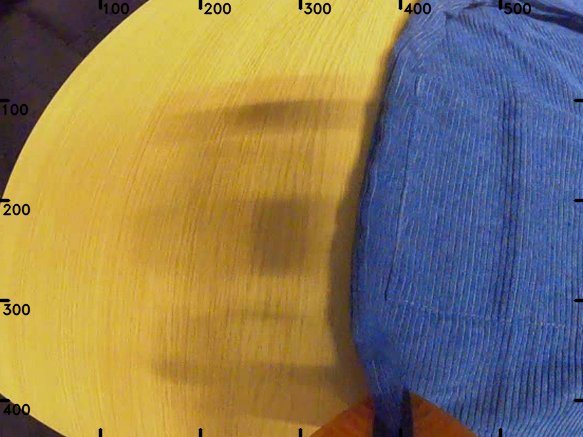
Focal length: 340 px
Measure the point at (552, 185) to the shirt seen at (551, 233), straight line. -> Just about 3.2 centimetres.
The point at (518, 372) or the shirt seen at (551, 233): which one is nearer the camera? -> It's the point at (518, 372).
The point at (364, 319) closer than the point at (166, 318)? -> yep
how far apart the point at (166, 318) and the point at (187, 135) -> Estimated: 12.7 centimetres.
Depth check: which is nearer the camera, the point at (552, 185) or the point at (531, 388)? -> The point at (531, 388), by the look of it.
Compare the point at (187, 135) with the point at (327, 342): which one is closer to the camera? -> The point at (327, 342) is nearer.
